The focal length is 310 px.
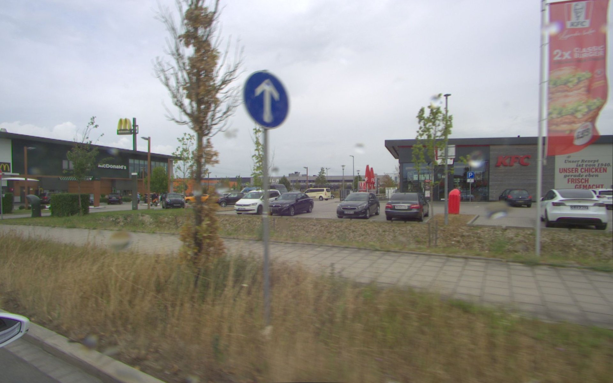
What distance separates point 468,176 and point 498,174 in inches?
121

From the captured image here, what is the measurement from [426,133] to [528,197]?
19.1 m

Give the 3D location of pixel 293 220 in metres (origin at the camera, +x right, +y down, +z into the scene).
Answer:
(-0.78, 1.27, 18.04)

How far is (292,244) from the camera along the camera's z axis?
8.46 m

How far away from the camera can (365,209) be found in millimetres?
17352

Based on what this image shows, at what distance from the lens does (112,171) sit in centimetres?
5798

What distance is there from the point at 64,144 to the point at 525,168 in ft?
204

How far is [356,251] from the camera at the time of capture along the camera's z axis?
7454 mm

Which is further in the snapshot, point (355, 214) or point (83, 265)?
point (355, 214)

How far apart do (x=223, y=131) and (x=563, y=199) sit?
14237 mm

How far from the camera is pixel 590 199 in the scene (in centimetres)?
1202

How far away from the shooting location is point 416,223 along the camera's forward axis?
604 inches

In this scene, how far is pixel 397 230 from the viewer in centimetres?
1474

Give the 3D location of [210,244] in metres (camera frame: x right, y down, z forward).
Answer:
(-1.29, 0.61, 4.18)

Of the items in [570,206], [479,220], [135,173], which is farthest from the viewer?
[135,173]

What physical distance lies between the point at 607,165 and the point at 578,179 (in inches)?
92.0

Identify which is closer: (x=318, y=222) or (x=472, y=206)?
(x=318, y=222)

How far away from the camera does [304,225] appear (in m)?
17.0

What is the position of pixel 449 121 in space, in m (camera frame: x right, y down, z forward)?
(4.75, -2.43, 10.47)

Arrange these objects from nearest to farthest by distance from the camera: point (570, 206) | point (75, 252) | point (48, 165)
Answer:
point (75, 252), point (570, 206), point (48, 165)

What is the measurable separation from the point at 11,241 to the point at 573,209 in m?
19.2

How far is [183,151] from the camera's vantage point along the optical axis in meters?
16.8

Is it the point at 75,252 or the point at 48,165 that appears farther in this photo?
the point at 48,165
